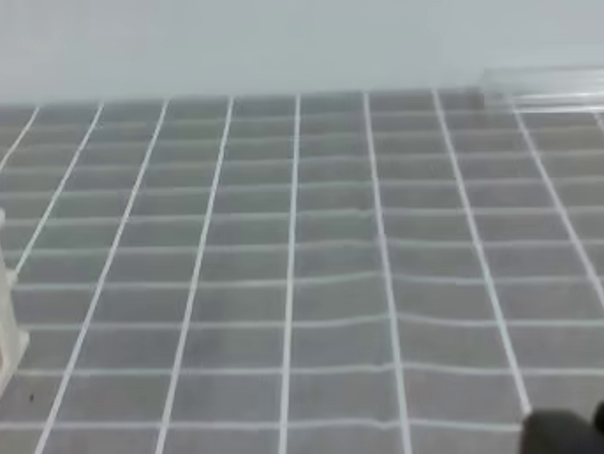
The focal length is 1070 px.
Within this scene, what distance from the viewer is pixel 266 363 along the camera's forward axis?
45.9 centimetres

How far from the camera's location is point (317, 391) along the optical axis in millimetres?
439

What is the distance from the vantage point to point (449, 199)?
0.602 m

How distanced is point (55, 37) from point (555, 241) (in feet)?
1.299

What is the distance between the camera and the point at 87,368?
1.500 feet

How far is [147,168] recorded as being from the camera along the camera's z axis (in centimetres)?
65.9

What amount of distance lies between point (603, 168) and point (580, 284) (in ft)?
0.456

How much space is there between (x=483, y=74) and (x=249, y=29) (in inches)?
6.46

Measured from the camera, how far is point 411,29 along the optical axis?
0.750 meters

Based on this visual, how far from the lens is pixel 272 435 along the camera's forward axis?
412mm

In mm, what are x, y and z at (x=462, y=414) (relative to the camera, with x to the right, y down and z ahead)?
(62, 73, 424)

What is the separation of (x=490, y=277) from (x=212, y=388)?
156 millimetres

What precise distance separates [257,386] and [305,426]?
0.033m

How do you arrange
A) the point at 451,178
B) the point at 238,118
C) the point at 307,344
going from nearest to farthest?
1. the point at 307,344
2. the point at 451,178
3. the point at 238,118

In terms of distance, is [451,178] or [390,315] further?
[451,178]

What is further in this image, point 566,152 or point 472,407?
point 566,152

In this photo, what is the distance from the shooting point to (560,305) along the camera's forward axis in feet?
1.633

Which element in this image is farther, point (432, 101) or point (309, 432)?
point (432, 101)

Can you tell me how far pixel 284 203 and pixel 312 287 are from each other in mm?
101

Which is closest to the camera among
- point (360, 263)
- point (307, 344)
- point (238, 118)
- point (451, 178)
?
point (307, 344)

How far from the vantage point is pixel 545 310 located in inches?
19.42

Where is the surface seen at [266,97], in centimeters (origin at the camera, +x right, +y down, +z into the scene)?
(-2.5, -9.2, 76.4)

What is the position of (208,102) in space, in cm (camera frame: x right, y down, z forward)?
(-6.6, -8.8, 75.9)
